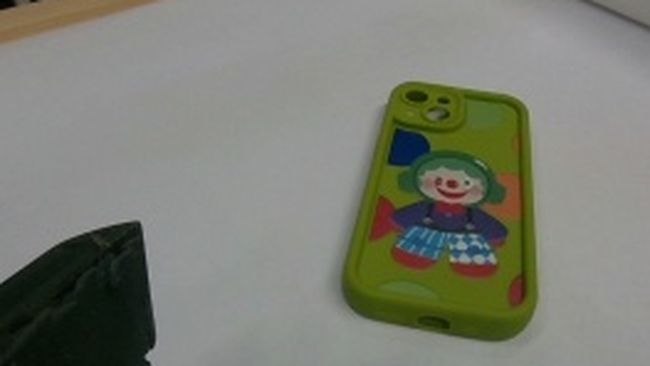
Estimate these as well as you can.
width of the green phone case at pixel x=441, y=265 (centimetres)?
It measures about 7.3 cm.

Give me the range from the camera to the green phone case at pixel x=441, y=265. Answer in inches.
Close to 8.4 in.

